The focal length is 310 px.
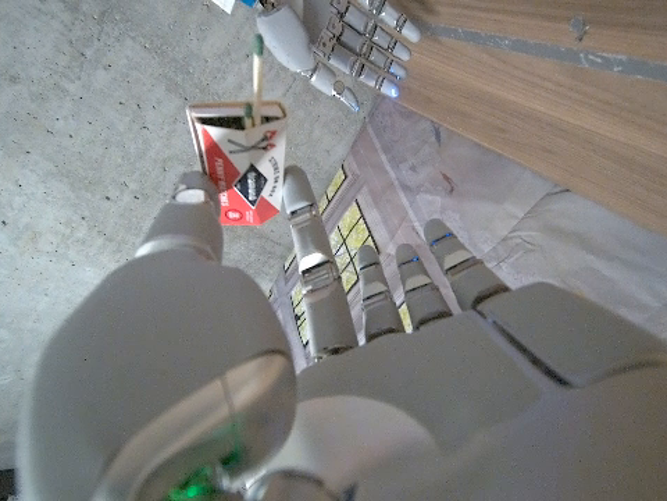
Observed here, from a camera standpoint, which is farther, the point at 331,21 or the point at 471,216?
the point at 471,216

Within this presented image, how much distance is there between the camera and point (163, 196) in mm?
772

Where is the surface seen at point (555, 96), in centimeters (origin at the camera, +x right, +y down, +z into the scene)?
(23.5, -14.9, 32.6)

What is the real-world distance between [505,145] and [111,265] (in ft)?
3.009

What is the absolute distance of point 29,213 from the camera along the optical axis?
2.164ft

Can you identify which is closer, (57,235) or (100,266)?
(57,235)

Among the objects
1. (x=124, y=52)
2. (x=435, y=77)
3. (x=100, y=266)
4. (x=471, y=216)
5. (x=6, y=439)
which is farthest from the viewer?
(x=6, y=439)

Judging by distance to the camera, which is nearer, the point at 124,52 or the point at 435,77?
the point at 435,77

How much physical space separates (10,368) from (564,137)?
4.168 feet

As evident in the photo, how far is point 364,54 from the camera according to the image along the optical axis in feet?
1.207

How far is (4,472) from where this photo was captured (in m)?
0.980

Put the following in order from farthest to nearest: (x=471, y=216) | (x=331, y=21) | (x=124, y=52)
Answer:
1. (x=124, y=52)
2. (x=471, y=216)
3. (x=331, y=21)

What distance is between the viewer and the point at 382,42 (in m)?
0.365

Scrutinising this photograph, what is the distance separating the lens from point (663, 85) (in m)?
0.228

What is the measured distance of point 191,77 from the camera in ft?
2.194

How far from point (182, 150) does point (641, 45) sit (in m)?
0.778

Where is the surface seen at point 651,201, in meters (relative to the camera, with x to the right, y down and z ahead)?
(0.360, -0.051, 0.344)

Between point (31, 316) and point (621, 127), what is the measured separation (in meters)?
1.154

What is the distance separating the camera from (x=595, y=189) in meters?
0.410

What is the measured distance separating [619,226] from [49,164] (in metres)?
0.987

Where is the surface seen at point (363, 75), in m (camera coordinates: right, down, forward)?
(0.036, -0.190, 0.371)

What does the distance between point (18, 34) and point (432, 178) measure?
741mm

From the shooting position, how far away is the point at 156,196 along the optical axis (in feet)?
2.510
